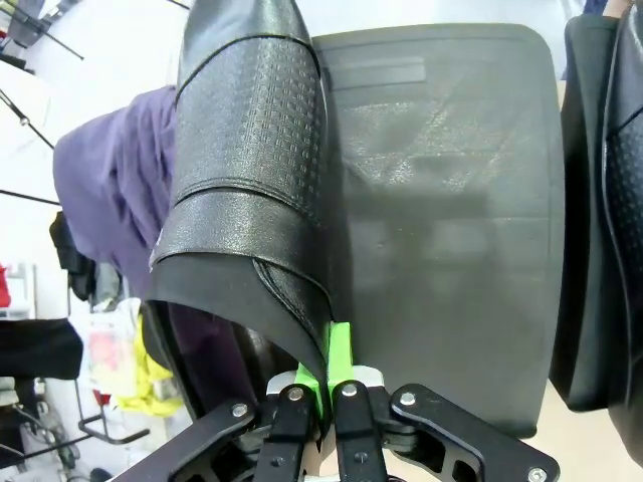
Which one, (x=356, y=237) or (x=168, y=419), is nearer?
(x=356, y=237)

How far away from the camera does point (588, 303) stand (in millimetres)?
173

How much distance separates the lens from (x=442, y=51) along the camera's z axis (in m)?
0.171

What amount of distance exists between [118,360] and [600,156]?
5.133 feet

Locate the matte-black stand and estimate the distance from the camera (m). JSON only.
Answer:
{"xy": [452, 201], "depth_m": 0.184}

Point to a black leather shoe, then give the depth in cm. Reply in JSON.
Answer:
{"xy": [252, 151], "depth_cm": 12.2}

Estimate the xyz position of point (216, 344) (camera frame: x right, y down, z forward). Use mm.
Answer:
(-43, 38, 135)

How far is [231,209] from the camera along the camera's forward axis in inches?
4.46

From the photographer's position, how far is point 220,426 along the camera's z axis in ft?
0.305

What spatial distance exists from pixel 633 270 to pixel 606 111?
0.283 feet

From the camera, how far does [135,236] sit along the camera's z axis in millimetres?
678

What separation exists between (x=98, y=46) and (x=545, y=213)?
249.3 cm

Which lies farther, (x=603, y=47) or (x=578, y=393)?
(x=578, y=393)

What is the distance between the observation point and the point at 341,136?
19.4 centimetres

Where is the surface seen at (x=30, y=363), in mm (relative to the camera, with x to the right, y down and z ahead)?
(-1052, 413, 945)

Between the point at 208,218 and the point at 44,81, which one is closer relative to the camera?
the point at 208,218

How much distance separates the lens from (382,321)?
8.14 inches

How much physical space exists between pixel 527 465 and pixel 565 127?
0.211 metres

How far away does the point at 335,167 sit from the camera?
198 millimetres
